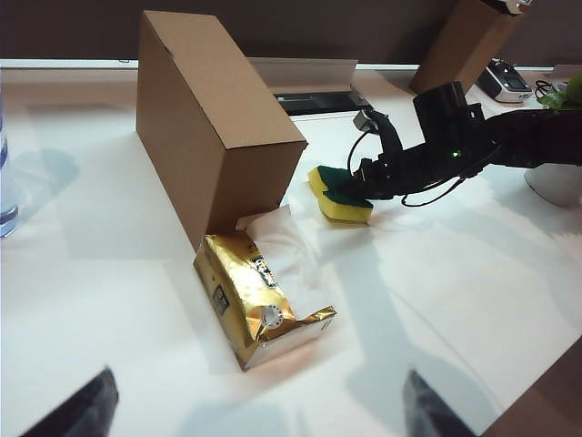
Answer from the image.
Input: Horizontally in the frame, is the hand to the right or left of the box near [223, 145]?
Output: Right.
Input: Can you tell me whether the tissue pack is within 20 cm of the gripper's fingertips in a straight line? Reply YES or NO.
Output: NO.
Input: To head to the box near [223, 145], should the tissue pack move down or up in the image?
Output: Up.
